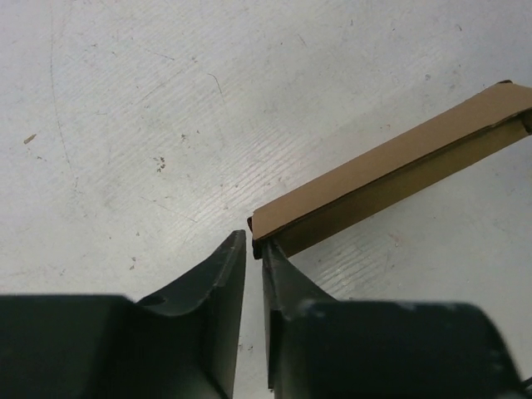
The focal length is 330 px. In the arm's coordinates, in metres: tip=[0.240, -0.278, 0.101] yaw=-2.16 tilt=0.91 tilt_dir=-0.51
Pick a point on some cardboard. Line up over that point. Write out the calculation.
Cardboard: pixel (490, 120)
Going straight down, the gripper lands at: (270, 230)
Error right in the picture ≈ 0.096 m
Error up in the picture ≈ 0.050 m
Picture right, in the arm's axes = (cos(yaw), sin(yaw)) = (cos(-2.16), sin(-2.16)) = (-0.556, -0.831)
Picture up, in the arm's axes = (-sin(yaw), cos(yaw)) = (0.831, -0.556)
Move = error right × picture right + error up × picture up = 0.096 × (-0.556, -0.831) + 0.050 × (0.831, -0.556) = (-0.012, -0.108) m
Target = tip + move = (0.240, -0.278) + (-0.012, -0.108) = (0.228, -0.386) m
Length of the move = √((-0.012)² + (-0.108)²) = 0.109 m
Lined up before moving (within 0.02 m)? 0.109 ≥ 0.02, so no
